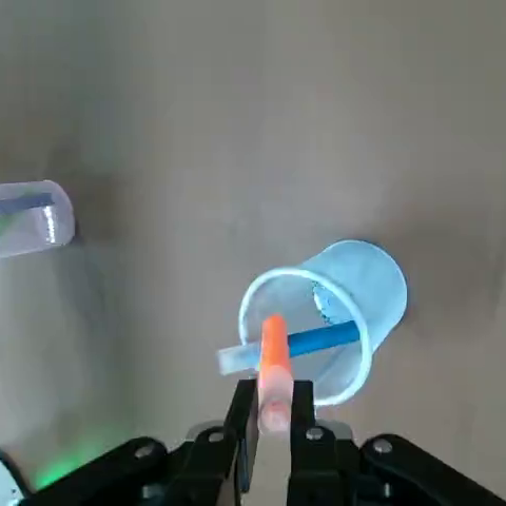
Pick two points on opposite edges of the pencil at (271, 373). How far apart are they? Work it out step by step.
Real size ~ 1.3 cm
Edges: (259, 373), (291, 373)
Size in the image = 291 - 259 = 32 px
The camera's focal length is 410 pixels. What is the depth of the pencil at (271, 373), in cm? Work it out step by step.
Depth = focal length * real size / size in the image = 410 * 1.3 / 32 = 16.7 cm
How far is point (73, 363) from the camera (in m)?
0.560
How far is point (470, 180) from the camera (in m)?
0.267
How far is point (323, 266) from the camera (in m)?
0.253
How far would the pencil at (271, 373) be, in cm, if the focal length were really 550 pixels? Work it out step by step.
Depth = focal length * real size / size in the image = 550 * 1.3 / 32 = 22.3 cm
